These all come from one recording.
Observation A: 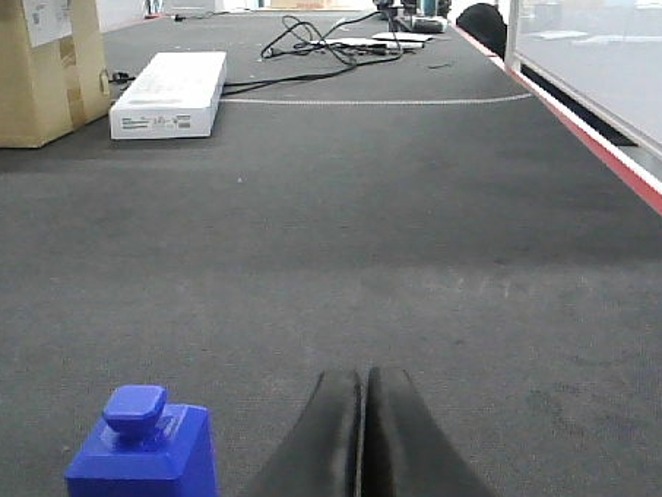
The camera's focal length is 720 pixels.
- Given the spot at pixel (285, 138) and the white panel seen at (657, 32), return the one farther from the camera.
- The spot at pixel (285, 138)
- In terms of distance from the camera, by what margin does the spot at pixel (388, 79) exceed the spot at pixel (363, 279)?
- Approximately 36.1 inches
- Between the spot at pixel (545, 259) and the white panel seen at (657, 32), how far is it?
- Approximately 16.0 inches
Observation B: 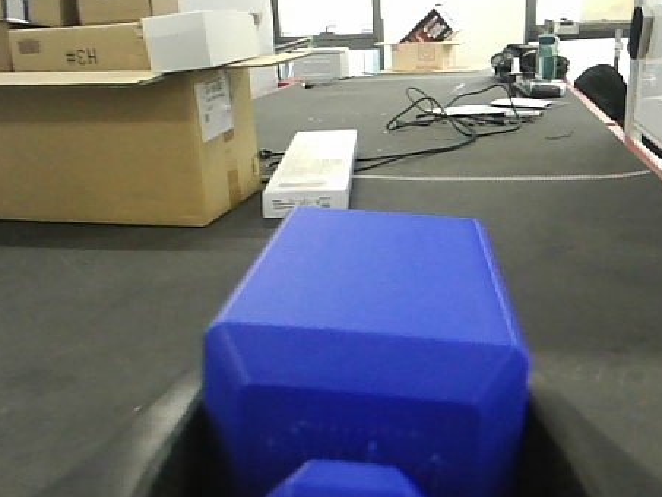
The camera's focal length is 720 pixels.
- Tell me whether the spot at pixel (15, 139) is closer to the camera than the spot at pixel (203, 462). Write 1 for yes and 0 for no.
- 0
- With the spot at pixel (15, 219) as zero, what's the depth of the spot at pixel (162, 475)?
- Approximately -46.3 inches
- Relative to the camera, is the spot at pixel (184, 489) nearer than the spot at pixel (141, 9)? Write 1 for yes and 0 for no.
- 1
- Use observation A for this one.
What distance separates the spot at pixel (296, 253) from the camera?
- Approximately 25.8 inches
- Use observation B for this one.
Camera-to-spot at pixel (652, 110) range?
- Approximately 62.2 inches
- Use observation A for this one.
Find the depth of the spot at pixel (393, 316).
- Approximately 21.1 inches
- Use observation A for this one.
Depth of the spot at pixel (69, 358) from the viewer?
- Approximately 19.5 inches
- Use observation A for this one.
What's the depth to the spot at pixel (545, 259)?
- Approximately 24.8 inches
